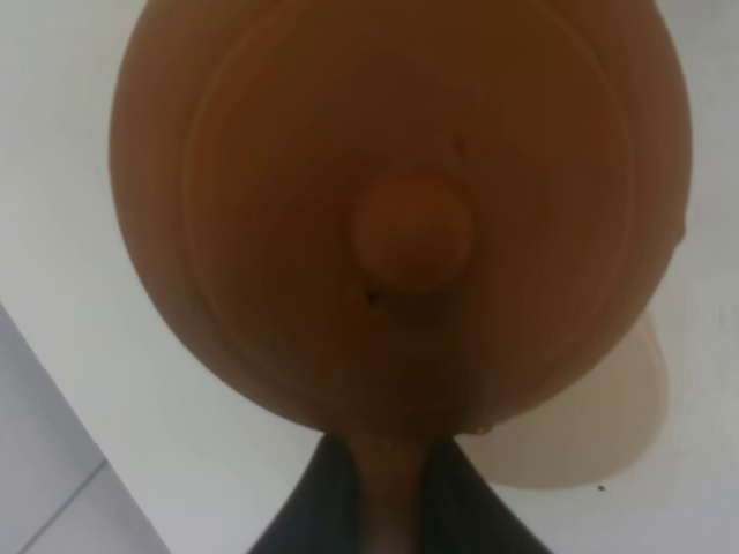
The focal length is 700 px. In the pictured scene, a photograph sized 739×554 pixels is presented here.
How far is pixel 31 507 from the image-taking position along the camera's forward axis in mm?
374

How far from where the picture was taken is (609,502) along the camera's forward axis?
0.27 m

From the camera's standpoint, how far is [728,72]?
0.16 metres

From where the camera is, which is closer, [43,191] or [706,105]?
[706,105]

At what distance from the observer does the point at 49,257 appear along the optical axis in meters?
0.30

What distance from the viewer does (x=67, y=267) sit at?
297 millimetres

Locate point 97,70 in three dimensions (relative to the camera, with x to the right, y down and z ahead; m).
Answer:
(-0.089, -0.067, 0.233)

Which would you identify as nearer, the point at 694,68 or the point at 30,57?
the point at 694,68

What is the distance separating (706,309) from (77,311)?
248 millimetres

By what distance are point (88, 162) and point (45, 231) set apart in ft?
0.15

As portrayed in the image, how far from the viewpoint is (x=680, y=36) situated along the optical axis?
0.16m

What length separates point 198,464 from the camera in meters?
0.33

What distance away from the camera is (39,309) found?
1.057 feet

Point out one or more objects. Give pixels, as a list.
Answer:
- lid knob [411, 232]

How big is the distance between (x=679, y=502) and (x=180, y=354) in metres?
0.20

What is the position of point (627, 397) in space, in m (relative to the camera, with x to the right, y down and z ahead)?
(0.084, 0.040, 0.230)

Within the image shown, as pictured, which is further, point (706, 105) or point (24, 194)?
point (24, 194)

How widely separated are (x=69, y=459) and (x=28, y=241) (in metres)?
0.14
